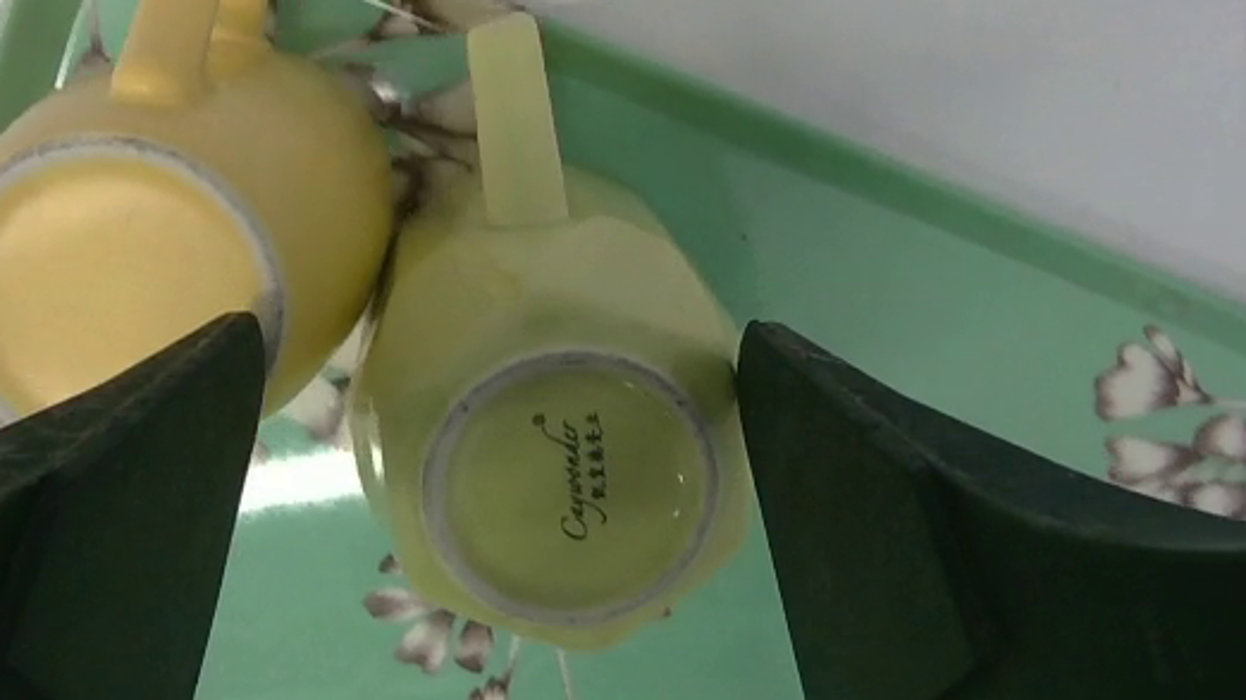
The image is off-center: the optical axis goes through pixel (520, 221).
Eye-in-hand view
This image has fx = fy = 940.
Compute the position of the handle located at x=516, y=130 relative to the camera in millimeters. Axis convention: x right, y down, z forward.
(-1, -17, 180)
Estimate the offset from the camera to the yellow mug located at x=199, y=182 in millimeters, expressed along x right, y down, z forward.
(-52, -6, 152)
